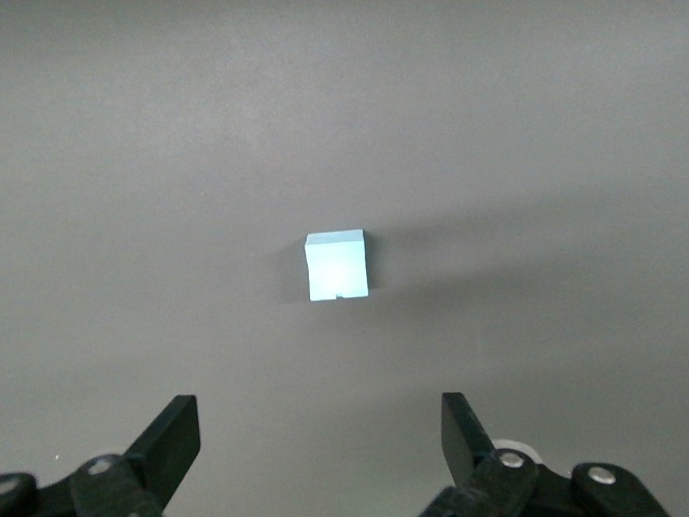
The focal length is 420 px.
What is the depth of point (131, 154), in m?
0.449
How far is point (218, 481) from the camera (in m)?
0.561
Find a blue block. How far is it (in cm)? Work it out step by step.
Location: (336, 253)
Endpoints: (333, 232), (338, 298)
Apparent span = √((338 − 333)² + (298 − 232)²) = 66 px
Real span ≈ 7.1 cm
Distance from the camera = focal length × real span ÷ apparent span = 420 × 7.1 ÷ 66 = 45.2 cm
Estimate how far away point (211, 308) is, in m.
0.497
